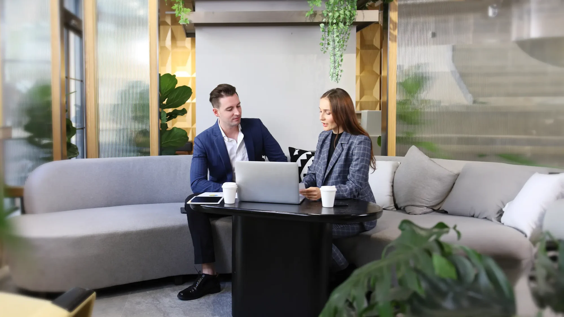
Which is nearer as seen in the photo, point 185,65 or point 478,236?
point 478,236

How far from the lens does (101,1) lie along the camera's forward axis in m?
3.25

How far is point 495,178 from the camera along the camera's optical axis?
2.54 m

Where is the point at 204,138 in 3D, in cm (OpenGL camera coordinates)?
(-50, 13, -276)

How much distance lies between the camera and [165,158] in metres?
3.22

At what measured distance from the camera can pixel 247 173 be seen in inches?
77.3

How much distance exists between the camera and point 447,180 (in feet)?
9.08

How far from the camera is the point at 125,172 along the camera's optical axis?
306 centimetres

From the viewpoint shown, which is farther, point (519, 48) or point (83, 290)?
point (519, 48)

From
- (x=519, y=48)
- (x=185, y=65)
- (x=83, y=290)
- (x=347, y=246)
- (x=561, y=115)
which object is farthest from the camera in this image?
(x=185, y=65)

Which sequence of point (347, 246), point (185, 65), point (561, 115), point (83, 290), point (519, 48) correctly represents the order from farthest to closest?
1. point (185, 65)
2. point (347, 246)
3. point (519, 48)
4. point (561, 115)
5. point (83, 290)

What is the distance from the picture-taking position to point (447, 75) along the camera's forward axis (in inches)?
124

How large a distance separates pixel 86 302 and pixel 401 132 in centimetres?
278

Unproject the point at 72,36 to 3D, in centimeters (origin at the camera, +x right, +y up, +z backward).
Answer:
(-151, 88, -306)

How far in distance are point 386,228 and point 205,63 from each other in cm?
201

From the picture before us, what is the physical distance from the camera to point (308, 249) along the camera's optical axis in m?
2.01

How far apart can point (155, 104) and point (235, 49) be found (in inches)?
31.0

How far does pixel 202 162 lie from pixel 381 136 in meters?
1.55

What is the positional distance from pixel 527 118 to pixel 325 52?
191cm

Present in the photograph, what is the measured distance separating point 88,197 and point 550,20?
110 inches

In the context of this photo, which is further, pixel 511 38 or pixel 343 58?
pixel 343 58

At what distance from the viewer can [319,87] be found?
3529mm

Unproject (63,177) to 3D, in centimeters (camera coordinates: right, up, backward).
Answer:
(-143, -12, -279)
